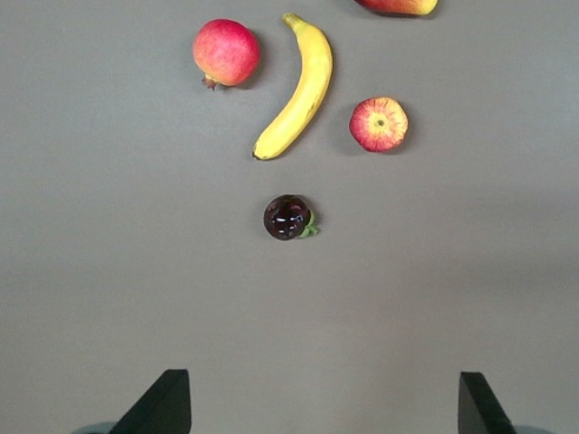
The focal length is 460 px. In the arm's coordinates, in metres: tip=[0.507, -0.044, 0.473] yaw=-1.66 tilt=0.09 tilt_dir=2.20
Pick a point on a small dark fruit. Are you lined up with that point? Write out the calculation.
Small dark fruit: pixel (287, 218)
Spot straight below the gripper: (368, 218)
Offset right in the picture ≈ -0.103 m
Offset up in the picture ≈ 0.007 m
Picture right, in the arm's axes = (cos(yaw), sin(yaw)) = (cos(-1.66), sin(-1.66)) = (-0.089, -0.996)
Picture up, in the arm's axes = (-sin(yaw), cos(yaw)) = (0.996, -0.089)
Move = offset right × picture right + offset up × picture up = -0.103 × (-0.089, -0.996) + 0.007 × (0.996, -0.089) = (0.016, 0.102) m
Goal = tip + move = (0.507, -0.044) + (0.016, 0.102) = (0.523, 0.058) m
Distance to move = √(0.016² + 0.102²) = 0.103 m
Lined up (within 0.02 m)? 0.103 ≥ 0.02, so no
